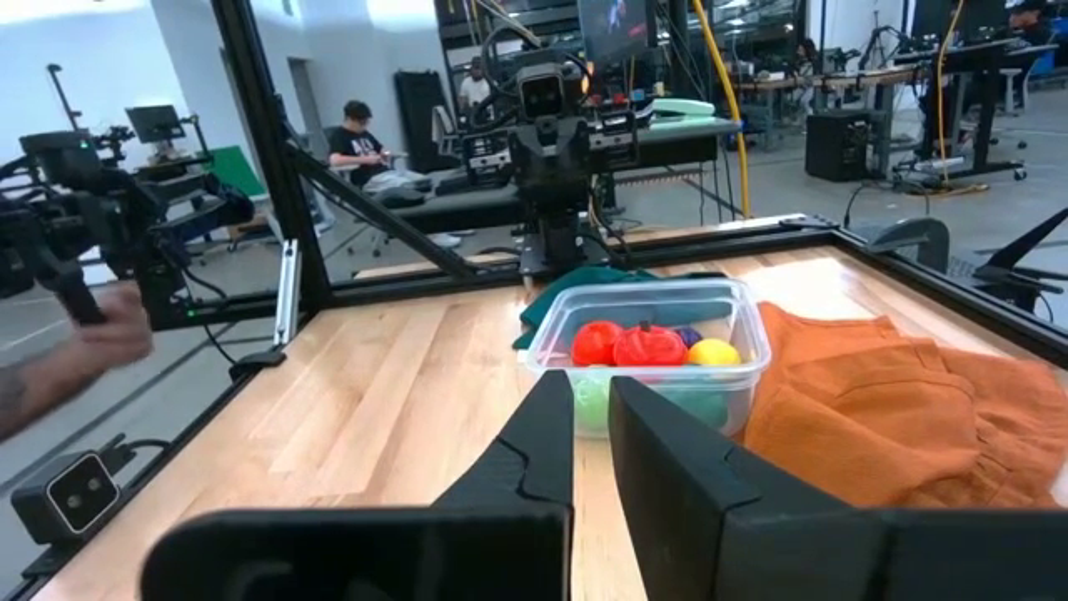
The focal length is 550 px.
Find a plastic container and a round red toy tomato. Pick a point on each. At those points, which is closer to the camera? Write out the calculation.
Plastic container: pixel (710, 306), depth ≈ 50.3 cm
Round red toy tomato: pixel (651, 348), depth ≈ 41.8 cm
Depths: 41.8 < 50.3
Answer: round red toy tomato
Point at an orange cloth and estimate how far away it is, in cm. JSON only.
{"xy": [913, 424], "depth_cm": 31.2}
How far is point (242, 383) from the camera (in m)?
0.60
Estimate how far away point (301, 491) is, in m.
0.40
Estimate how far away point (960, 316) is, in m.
0.50
